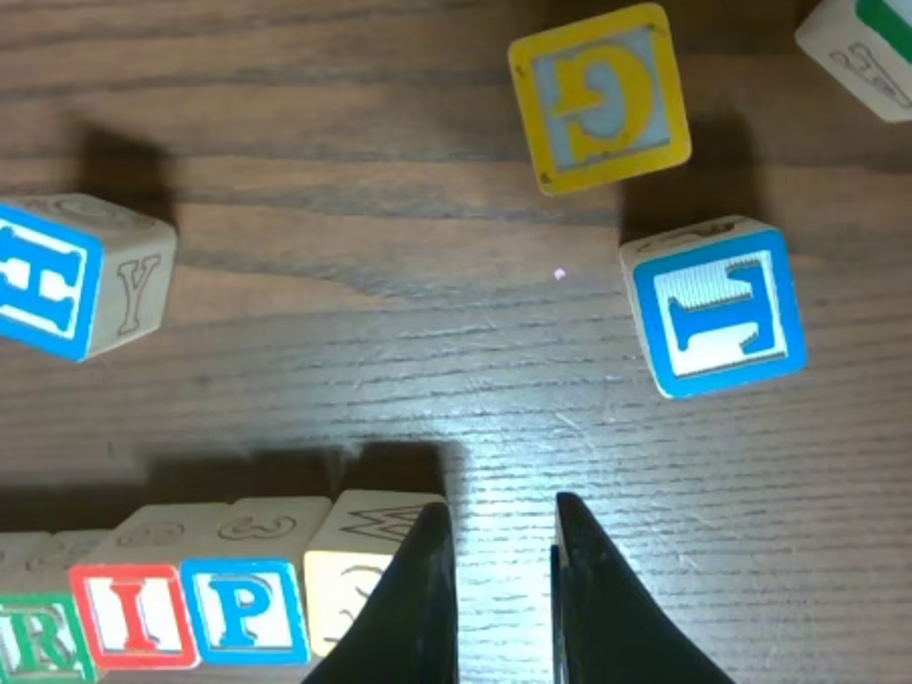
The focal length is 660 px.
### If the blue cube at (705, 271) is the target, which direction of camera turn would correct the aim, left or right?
Right.

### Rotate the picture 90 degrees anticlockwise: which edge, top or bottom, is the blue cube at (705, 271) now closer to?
Top.

